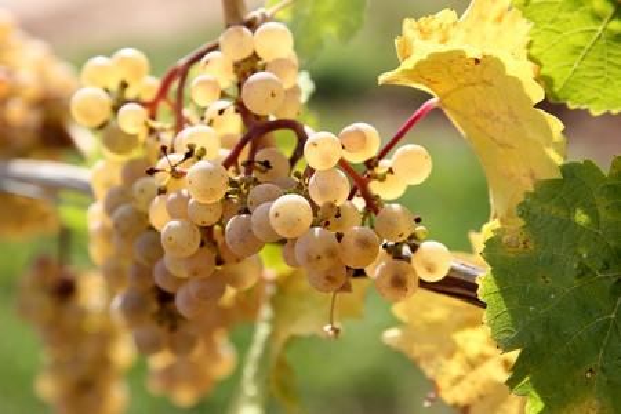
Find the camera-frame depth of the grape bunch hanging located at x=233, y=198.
~322 millimetres
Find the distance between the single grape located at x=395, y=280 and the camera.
~314 millimetres
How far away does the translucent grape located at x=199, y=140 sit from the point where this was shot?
~340 millimetres
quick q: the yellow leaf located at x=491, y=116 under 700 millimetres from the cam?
yes
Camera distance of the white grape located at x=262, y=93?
~335 millimetres
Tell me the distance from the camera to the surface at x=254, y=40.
~354 millimetres
